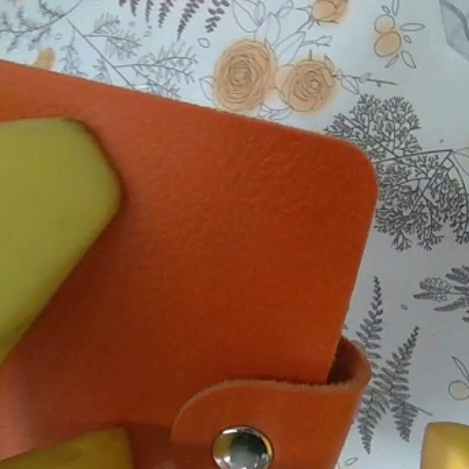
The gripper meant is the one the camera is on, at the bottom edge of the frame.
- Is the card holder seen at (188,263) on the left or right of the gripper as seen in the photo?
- left
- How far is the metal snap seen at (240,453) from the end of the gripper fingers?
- around 1.3 centimetres
